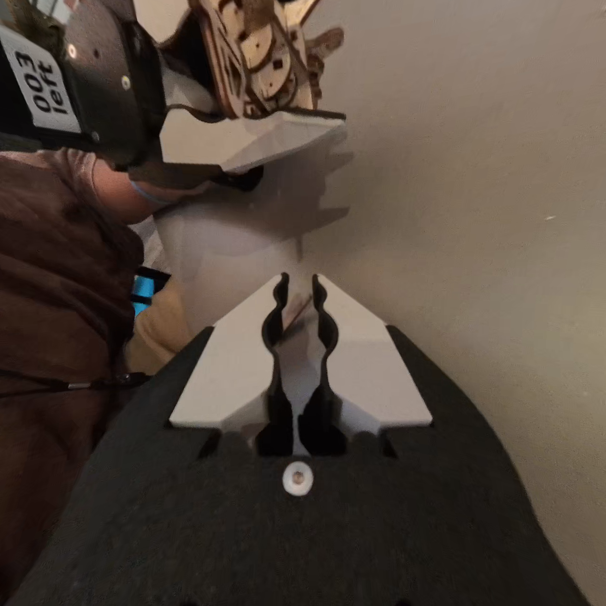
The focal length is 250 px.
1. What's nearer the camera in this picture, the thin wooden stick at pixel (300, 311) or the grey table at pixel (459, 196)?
The grey table.
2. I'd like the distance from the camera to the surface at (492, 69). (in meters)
0.141 m.
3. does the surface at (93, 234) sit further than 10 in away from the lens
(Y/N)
Y.
